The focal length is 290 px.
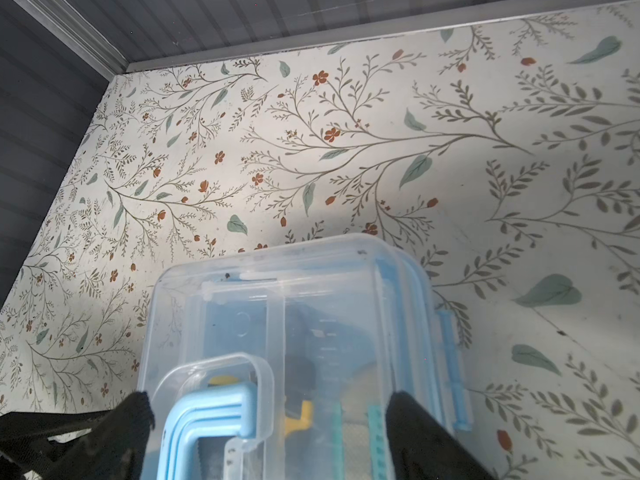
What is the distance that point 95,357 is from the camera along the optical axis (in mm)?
329

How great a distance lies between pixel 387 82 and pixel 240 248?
21.2 centimetres

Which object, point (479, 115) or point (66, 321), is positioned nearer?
point (479, 115)

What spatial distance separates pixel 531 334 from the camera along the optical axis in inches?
8.15

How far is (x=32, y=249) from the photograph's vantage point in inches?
18.39

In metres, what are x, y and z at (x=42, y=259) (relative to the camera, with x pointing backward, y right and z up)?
(-0.442, -0.492, -0.033)

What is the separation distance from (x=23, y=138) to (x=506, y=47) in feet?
2.405

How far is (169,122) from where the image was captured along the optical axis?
1.377 ft

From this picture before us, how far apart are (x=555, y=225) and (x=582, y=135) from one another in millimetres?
63

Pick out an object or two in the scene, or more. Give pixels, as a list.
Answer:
- blue handle (210, 412)

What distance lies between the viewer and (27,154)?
18.63 inches

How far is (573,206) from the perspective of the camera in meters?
0.222

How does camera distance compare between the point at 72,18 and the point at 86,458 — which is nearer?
the point at 86,458

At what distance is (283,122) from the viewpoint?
1.098 ft

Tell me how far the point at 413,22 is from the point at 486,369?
0.307 metres

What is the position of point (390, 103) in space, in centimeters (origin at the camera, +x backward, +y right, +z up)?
(-29.3, 6.3, 12.0)

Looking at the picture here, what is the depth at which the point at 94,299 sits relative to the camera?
0.362 meters
